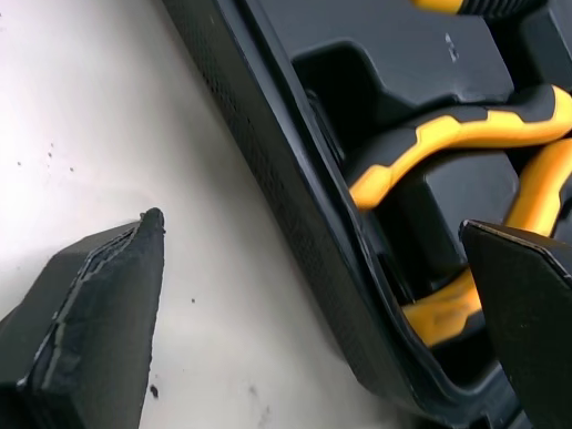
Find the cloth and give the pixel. Not found
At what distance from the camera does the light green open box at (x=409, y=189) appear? Not in view
